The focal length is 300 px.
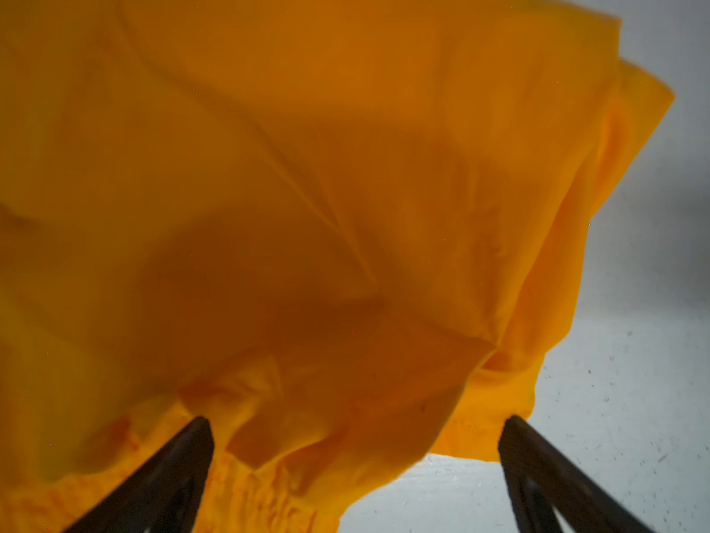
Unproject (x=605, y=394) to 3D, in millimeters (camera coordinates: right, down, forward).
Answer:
(186, 88, 224)

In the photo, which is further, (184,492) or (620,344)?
(620,344)

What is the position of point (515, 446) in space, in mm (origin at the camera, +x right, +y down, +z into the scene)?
(47, 48, 88)

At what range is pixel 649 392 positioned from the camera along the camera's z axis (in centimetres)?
22.8

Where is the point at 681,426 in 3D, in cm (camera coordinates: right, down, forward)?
(25.2, 11.5, 23.3)

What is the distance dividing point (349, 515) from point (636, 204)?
0.953 feet

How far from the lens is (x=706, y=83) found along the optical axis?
0.221m

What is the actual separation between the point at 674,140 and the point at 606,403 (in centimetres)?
18.9

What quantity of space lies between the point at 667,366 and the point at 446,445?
199 millimetres

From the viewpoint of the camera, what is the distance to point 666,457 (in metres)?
0.233

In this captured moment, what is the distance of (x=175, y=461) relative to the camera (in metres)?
0.077

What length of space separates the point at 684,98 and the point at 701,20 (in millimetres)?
56

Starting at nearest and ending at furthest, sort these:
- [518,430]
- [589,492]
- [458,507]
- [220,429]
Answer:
[589,492], [518,430], [220,429], [458,507]

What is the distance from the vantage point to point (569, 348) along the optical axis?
0.718ft

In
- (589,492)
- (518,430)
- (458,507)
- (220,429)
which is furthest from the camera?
(458,507)

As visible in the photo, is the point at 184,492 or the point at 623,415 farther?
the point at 623,415

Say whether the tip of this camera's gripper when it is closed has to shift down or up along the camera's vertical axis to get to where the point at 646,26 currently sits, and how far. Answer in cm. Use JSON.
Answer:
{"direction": "up", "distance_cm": 21.1}

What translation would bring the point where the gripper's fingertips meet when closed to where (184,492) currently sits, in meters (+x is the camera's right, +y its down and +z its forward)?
(-0.045, 0.009, -0.013)

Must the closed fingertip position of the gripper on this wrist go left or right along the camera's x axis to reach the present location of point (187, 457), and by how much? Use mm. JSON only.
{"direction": "left", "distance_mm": 45}

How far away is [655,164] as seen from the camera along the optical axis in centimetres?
21.9

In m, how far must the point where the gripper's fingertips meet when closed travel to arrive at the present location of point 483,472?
0.177

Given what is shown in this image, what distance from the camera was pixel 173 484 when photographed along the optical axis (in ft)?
0.251

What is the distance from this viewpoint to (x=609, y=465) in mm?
228

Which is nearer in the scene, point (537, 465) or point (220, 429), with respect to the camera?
point (537, 465)

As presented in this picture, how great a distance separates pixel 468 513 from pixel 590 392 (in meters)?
0.121

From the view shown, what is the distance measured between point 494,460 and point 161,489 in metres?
0.160

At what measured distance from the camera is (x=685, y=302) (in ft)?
0.749
